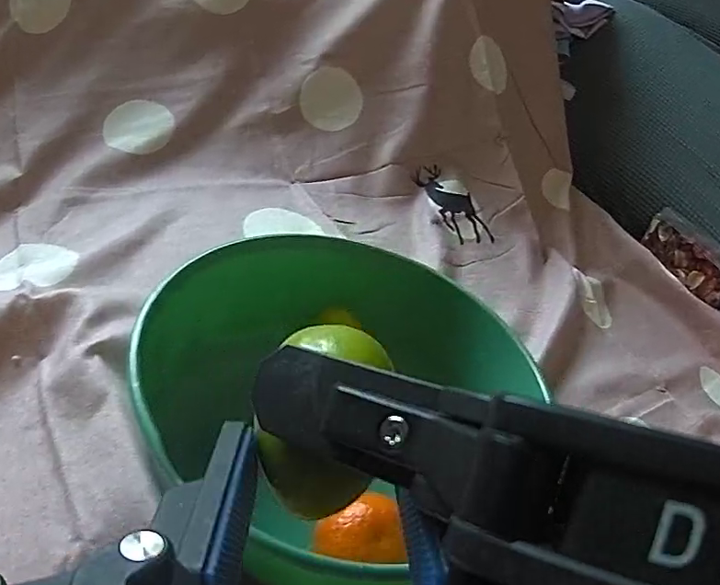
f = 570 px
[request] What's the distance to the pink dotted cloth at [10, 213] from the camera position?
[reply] Estimated at 37.7 cm.
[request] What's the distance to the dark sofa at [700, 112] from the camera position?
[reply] Estimated at 64.8 cm.
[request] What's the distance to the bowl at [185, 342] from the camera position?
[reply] Estimated at 29.0 cm.
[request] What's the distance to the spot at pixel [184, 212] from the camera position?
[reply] Estimated at 44.2 cm.
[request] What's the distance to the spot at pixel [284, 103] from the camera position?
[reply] Estimated at 54.9 cm.
